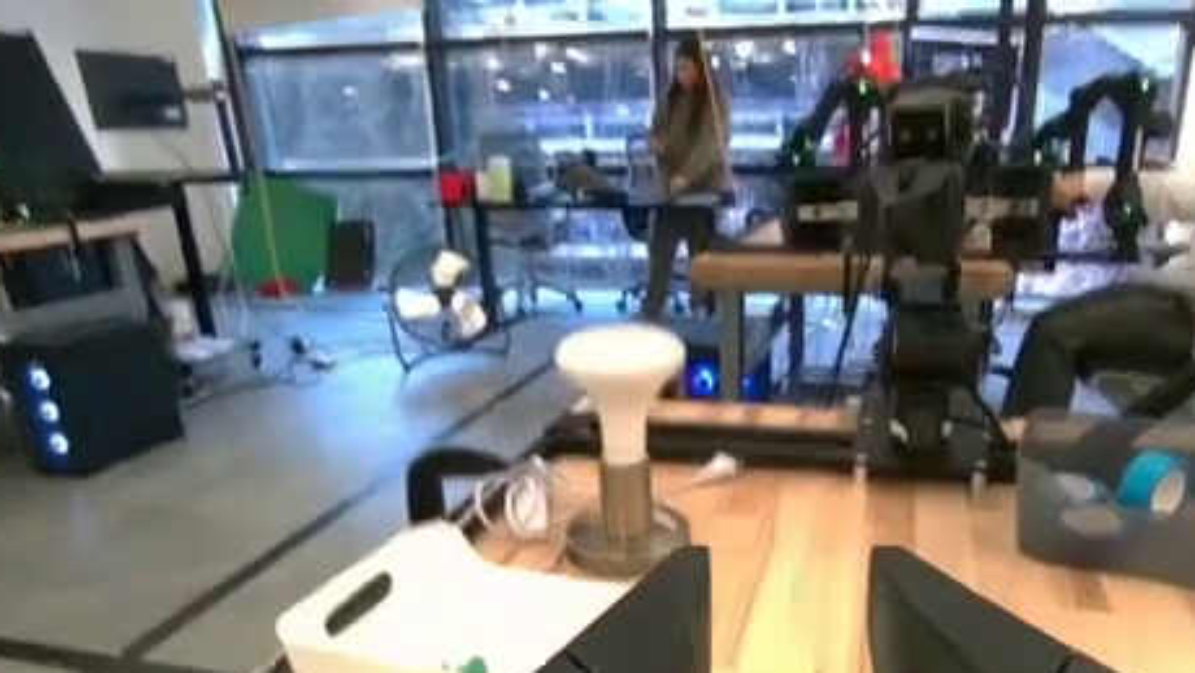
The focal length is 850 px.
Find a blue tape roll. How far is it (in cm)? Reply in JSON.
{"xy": [1154, 476], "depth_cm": 64.2}
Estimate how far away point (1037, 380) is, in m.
2.267
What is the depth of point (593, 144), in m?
4.822
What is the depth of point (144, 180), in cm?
362.8
